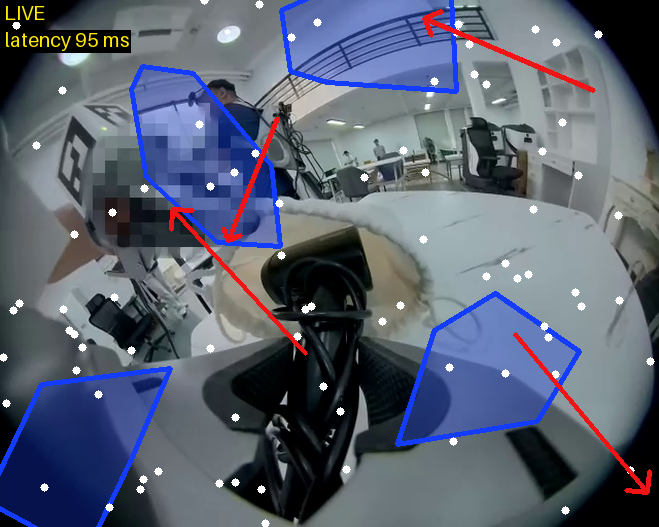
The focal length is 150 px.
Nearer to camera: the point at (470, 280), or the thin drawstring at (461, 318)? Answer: The thin drawstring at (461, 318).
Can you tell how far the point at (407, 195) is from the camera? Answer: 43.8 cm.
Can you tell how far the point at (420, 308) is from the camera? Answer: 15.9 cm.
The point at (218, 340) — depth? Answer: 22.2 cm.
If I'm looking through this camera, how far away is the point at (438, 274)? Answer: 18.4 cm.
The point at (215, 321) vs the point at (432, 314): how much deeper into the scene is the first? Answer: 11.9 cm.
